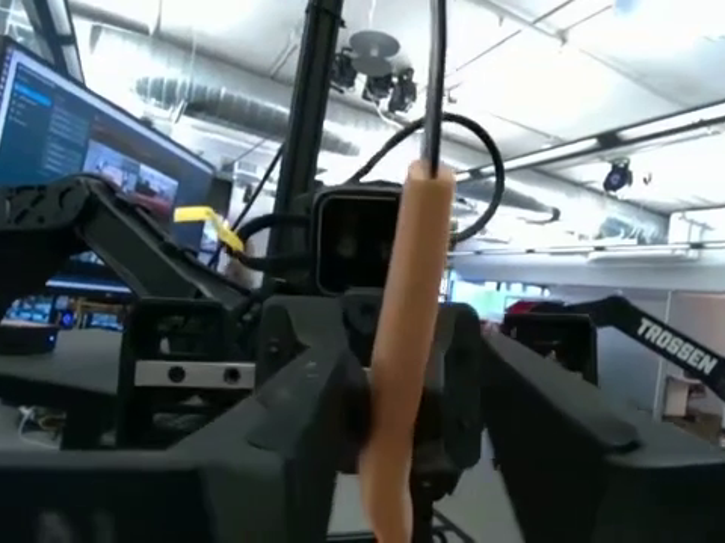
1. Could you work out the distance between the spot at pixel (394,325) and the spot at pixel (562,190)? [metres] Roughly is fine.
5.7 meters
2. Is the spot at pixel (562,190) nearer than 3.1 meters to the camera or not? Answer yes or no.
no
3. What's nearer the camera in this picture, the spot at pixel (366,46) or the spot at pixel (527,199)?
the spot at pixel (366,46)
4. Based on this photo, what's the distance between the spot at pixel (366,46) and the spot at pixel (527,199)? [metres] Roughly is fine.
2.6 meters
